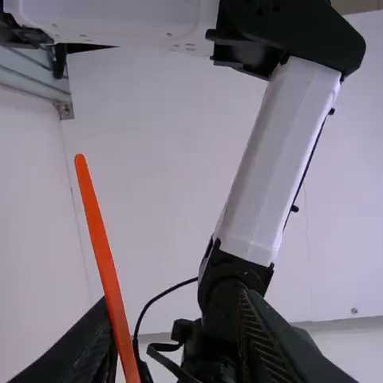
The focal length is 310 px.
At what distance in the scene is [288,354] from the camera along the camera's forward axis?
60mm

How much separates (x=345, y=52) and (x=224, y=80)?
0.536m

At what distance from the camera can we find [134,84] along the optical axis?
0.772m

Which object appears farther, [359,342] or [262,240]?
[359,342]

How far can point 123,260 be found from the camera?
32.86 inches

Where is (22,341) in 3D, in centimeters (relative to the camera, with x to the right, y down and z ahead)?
(-29.9, 26.5, 53.4)

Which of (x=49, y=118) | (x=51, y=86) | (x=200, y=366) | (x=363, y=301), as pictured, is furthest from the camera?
(x=363, y=301)

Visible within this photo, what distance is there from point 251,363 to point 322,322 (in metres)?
0.896

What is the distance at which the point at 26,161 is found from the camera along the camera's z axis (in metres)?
0.608

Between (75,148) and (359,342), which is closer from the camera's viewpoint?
(75,148)

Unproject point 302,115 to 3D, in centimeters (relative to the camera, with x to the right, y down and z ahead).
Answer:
(9.4, -6.5, 27.0)

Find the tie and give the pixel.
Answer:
(102, 255)

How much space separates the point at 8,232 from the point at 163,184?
0.381 m

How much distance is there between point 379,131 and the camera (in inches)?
30.52

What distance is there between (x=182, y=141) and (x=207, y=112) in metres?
0.093

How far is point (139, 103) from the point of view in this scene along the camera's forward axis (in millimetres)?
778

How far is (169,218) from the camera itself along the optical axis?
2.682 feet

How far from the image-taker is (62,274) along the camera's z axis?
70.6cm
